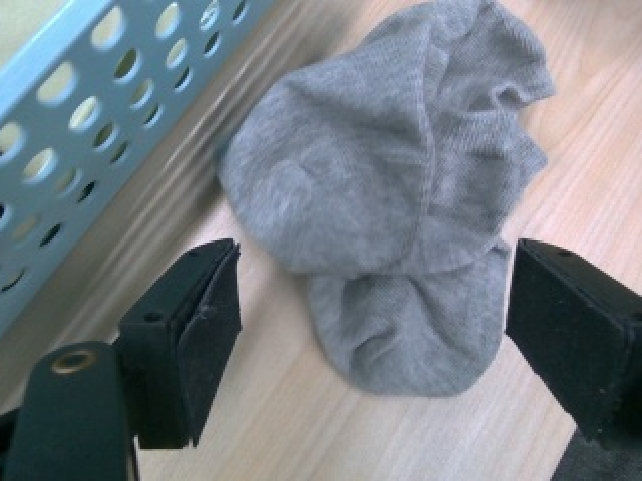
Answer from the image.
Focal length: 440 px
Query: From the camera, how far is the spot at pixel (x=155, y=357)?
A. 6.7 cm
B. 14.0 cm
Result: A
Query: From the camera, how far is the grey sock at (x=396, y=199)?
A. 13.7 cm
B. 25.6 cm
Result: A
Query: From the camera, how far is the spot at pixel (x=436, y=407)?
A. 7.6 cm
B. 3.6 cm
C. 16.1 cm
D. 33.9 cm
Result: C
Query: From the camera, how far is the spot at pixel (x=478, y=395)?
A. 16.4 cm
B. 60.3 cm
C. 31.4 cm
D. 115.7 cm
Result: A
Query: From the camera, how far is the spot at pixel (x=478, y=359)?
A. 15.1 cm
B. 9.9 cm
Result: A
